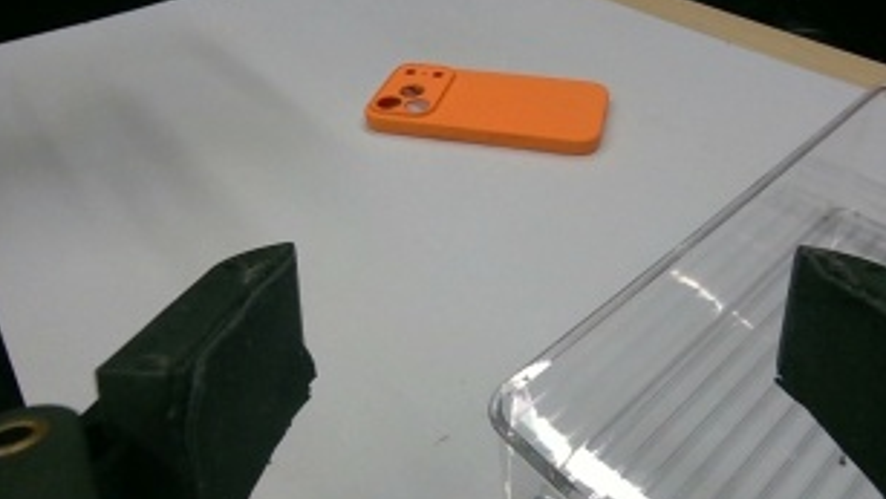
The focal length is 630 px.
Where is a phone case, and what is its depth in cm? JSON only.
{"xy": [489, 108], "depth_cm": 39.8}
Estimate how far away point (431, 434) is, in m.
0.240
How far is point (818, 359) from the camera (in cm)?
8.9
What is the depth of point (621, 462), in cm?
22.7
